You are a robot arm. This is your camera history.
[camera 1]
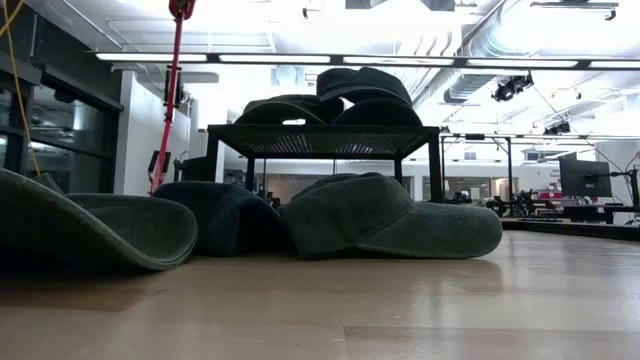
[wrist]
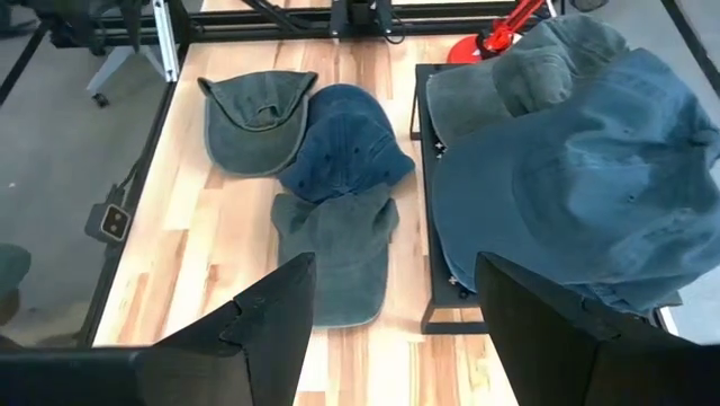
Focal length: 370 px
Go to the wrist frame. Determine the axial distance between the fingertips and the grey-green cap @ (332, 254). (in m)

about 0.320 metres

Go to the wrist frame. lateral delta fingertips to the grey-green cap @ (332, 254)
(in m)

left 0.056 metres

